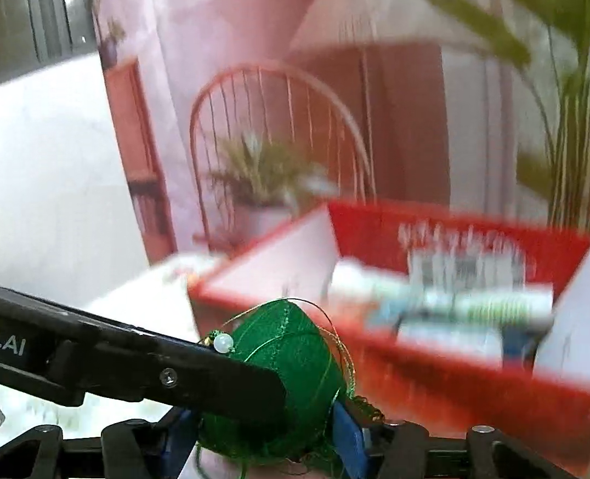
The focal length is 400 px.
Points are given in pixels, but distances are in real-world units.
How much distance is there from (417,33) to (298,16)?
180 mm

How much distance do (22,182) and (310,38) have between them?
0.928 meters

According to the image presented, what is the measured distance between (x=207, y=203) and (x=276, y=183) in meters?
0.216

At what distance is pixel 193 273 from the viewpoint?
0.638 meters

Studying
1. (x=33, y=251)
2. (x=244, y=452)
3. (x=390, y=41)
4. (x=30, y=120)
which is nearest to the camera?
(x=244, y=452)

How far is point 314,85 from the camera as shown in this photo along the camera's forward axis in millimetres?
569

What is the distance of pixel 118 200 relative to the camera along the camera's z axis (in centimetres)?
115.1

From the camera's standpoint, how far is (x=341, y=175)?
0.604 m

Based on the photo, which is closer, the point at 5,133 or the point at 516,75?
the point at 516,75

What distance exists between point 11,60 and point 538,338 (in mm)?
1476

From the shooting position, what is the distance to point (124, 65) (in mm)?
848

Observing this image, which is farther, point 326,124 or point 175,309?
point 326,124

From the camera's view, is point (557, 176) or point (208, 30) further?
point (208, 30)

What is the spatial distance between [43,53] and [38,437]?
1397mm

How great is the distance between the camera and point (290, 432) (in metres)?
0.125

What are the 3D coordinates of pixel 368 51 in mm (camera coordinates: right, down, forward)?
(99, -254, 502)

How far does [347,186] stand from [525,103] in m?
0.287

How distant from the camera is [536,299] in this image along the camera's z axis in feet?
1.097

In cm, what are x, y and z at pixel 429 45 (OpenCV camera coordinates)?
(16.8, -24.8, 45.6)

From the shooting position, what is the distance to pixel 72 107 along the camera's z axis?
3.363ft

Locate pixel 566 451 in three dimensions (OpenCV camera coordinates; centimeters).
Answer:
(15.5, 10.8, 16.8)

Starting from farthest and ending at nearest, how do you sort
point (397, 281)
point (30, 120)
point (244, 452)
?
point (30, 120) > point (397, 281) > point (244, 452)

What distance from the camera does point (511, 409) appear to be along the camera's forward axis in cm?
18.2
